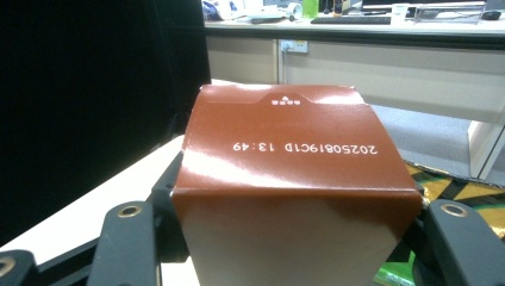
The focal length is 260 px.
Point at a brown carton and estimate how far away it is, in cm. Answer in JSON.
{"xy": [291, 179], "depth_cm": 6.5}
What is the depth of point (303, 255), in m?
0.079
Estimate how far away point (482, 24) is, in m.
1.185
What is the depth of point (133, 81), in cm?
131.0
